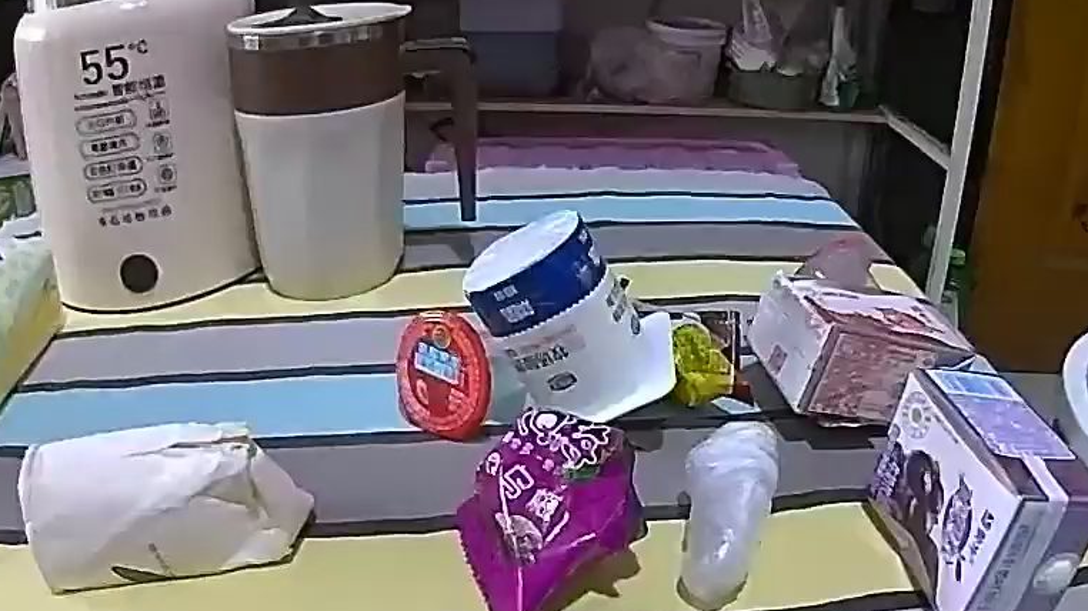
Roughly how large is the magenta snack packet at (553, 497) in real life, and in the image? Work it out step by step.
True size ~ 5.9 cm
Opposite edges: (470, 566), (625, 439)
Size in pixels = sqrt((625 - 470)**2 + (566 - 439)**2) = 200 px
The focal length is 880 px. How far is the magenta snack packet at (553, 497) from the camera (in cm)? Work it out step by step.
Depth = focal length * true size / size in pixels = 880 * 5.9 / 200 = 26.0 cm
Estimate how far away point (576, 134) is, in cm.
132.5
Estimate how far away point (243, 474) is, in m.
0.24
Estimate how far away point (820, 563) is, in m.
0.27
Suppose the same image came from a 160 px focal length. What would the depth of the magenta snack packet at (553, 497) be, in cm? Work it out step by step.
Depth = focal length * true size / size in pixels = 160 * 5.9 / 200 = 4.7 cm
